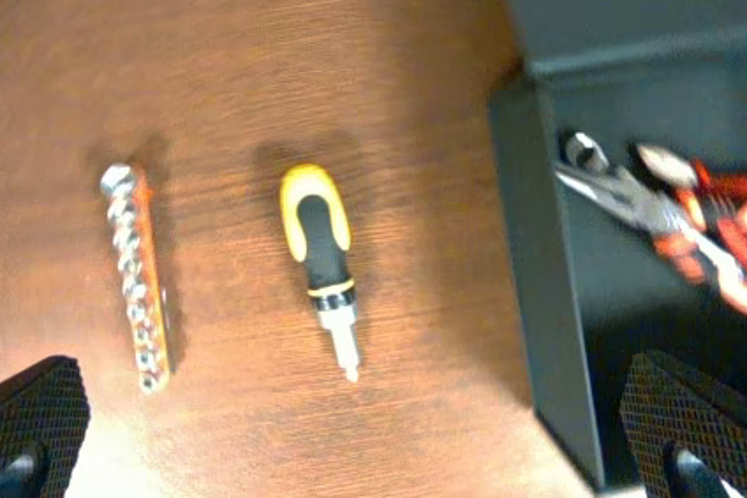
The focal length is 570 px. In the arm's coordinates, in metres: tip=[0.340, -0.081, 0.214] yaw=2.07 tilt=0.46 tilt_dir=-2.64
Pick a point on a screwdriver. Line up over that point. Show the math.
Screwdriver: at (316, 226)
Going straight down, the gripper lands at: (358, 243)
Gap right in the image ≈ -0.022 m
Gap up in the image ≈ 0.012 m
Image right, in the arm's axes = (cos(yaw), sin(yaw)) = (cos(2.07), sin(2.07)) = (-0.479, 0.878)
Image up, in the arm's axes = (-sin(yaw), cos(yaw)) = (-0.878, -0.479)
Move = gap right * image right + gap up * image up = -0.022 * (-0.479, 0.878) + 0.012 * (-0.878, -0.479) = (0.000, -0.025) m
Goal = tip + move = (0.340, -0.081) + (0.000, -0.025) = (0.340, -0.106) m
Length of the move = sqrt(0.000^2 + (-0.025)^2) = 0.025 m
Lined up to begin with (within 0.02 m)? 0.025 >= 0.02, so no
